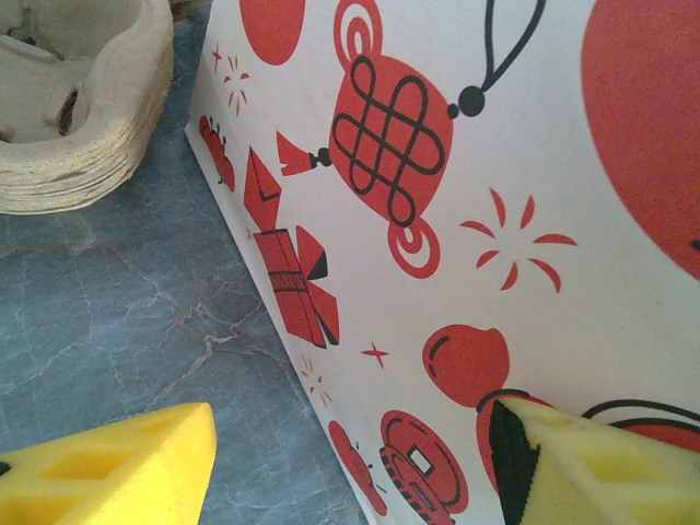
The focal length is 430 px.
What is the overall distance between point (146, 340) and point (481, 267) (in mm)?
146

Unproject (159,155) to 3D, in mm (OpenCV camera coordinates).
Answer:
(-90, -52, 207)

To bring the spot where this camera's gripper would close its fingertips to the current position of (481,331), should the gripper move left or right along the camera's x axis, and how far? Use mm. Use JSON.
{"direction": "right", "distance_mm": 29}

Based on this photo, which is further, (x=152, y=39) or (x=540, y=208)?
(x=152, y=39)

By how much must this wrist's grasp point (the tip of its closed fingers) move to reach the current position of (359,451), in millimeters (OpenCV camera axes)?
(5, 39, 75)

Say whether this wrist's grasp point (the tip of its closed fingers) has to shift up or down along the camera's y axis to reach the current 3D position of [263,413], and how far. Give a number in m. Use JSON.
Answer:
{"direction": "down", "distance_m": 0.031}

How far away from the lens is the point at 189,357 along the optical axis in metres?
0.183

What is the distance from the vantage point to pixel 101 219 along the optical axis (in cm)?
18.7

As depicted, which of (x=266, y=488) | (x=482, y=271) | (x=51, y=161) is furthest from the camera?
(x=266, y=488)

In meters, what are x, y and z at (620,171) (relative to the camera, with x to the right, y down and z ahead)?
(0.040, -0.014, 0.062)

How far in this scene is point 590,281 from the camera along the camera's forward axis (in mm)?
71

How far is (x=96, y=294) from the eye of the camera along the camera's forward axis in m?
0.176

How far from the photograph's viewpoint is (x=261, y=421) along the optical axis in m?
0.187

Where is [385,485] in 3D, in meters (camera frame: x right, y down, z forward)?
(0.015, 0.083, 0.160)

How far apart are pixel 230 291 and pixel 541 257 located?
0.500ft

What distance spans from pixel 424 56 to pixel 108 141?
0.100m

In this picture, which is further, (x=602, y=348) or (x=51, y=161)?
(x=51, y=161)

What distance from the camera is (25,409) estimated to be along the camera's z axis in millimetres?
154

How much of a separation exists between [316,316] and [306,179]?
52 millimetres

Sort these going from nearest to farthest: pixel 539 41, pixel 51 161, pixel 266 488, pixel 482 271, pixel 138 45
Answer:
pixel 539 41
pixel 482 271
pixel 51 161
pixel 138 45
pixel 266 488

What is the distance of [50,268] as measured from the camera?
0.566 feet

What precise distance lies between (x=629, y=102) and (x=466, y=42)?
0.099 feet

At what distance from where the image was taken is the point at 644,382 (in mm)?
68

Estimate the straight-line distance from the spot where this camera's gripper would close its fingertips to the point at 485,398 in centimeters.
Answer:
3.2

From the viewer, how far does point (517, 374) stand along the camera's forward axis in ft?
0.292

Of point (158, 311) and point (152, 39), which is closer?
point (152, 39)

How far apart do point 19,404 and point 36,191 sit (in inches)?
3.17
